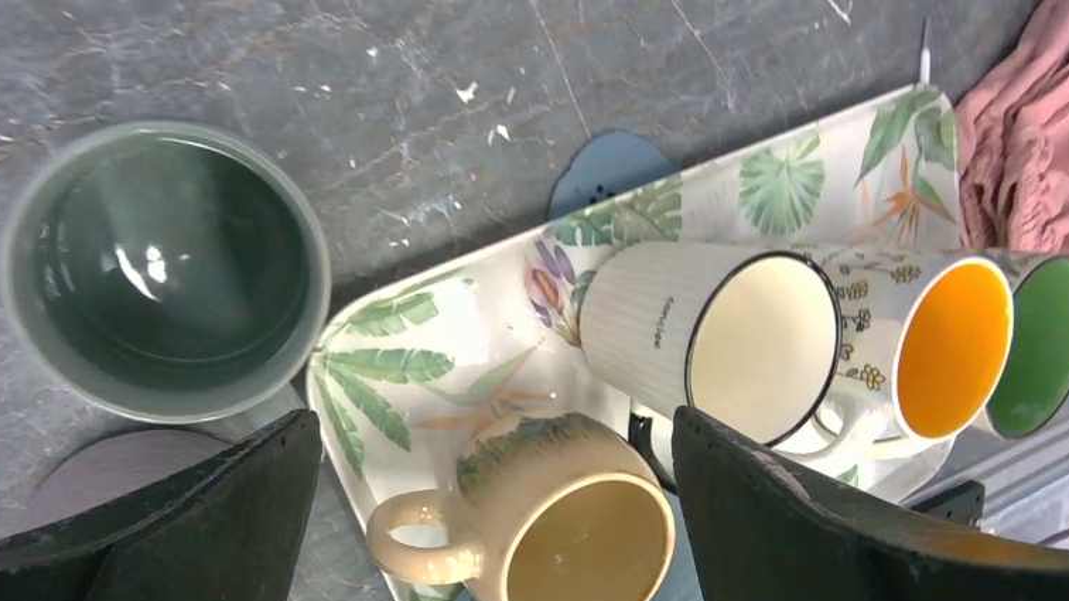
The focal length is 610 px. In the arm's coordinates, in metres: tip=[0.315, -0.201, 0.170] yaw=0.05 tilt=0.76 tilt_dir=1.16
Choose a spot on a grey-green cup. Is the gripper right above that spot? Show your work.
Grey-green cup: pixel (167, 283)
Going straight down, the gripper lands at: (366, 316)
Offset right in the picture ~ -0.081 m
Offset up in the picture ~ 0.020 m
Picture right, in the arm's axes = (cos(yaw), sin(yaw)) = (cos(0.05), sin(0.05)) = (0.999, 0.050)
Picture up, in the arm's axes = (-sin(yaw), cos(yaw)) = (-0.050, 0.999)
Move = offset right * picture right + offset up * picture up = -0.081 * (0.999, 0.050) + 0.020 * (-0.050, 0.999) = (-0.082, 0.016) m
New position = tip + move = (0.315, -0.201) + (-0.082, 0.016) = (0.233, -0.185) m
Distance to move = sqrt((-0.082)**2 + 0.016**2) = 0.084 m
Lined up (within 0.02 m)? 0.084 >= 0.02, so no
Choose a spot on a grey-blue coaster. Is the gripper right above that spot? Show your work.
Grey-blue coaster: pixel (617, 163)
Going straight down, the gripper lands at: (366, 316)
Offset right in the picture ~ 0.138 m
Offset up in the picture ~ 0.073 m
Picture right, in the arm's axes = (cos(yaw), sin(yaw)) = (cos(0.05), sin(0.05)) = (0.999, 0.050)
Picture up, in the arm's axes = (-sin(yaw), cos(yaw)) = (-0.050, 0.999)
Move = offset right * picture right + offset up * picture up = 0.138 * (0.999, 0.050) + 0.073 * (-0.050, 0.999) = (0.134, 0.080) m
New position = tip + move = (0.315, -0.201) + (0.134, 0.080) = (0.449, -0.121) m
Distance to move = sqrt(0.134**2 + 0.080**2) = 0.156 m
Lined up (within 0.02 m)? 0.156 >= 0.02, so no
